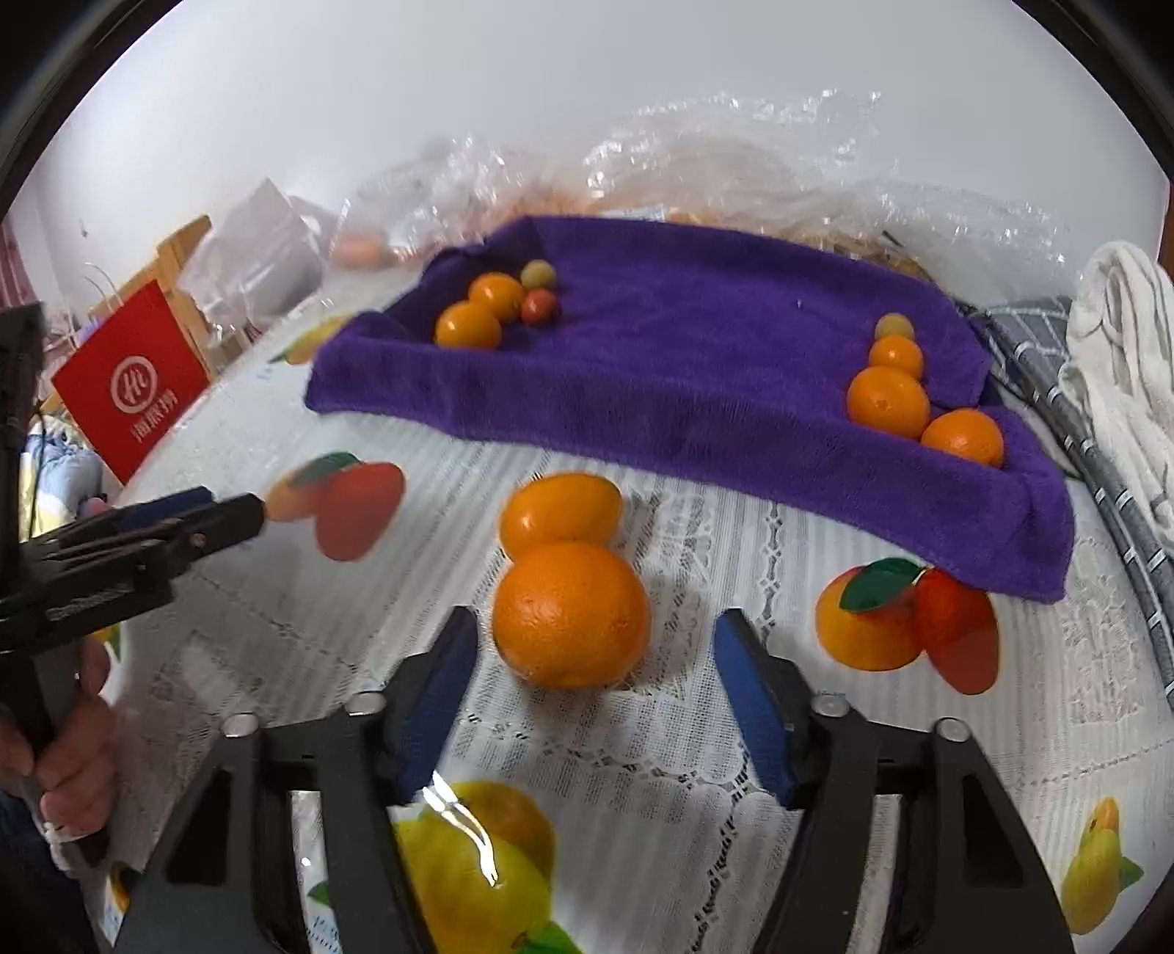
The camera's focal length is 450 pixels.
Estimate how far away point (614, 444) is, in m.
0.17
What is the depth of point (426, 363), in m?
0.18
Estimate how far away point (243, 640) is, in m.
0.13
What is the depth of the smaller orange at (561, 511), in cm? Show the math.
Actual size ≈ 3.9 cm
Opposite edges: (498, 520), (622, 504)
Size in the image = √((622 − 498)² + (520 − 504)²) = 125 px
Distance = focal length × actual size / size in the image = 450 × 3.9 / 125 = 14.0 cm
